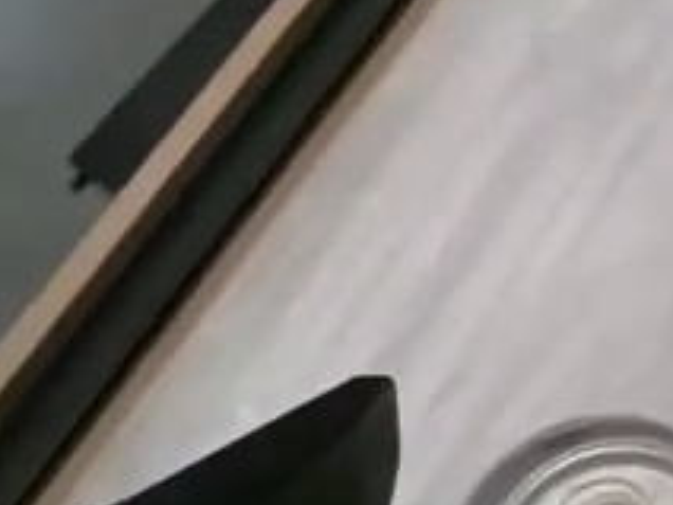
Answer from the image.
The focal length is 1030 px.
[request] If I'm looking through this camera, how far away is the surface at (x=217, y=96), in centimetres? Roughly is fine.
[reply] The surface at (x=217, y=96) sits about 33 cm away.
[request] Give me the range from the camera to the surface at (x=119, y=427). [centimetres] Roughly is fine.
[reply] Approximately 32 cm.
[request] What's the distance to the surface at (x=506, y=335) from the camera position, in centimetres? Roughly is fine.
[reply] Its depth is about 31 cm.
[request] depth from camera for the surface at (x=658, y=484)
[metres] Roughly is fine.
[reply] Approximately 0.17 m.
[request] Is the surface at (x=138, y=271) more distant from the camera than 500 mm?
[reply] No.
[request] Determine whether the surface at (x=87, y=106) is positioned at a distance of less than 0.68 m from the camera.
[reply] No.
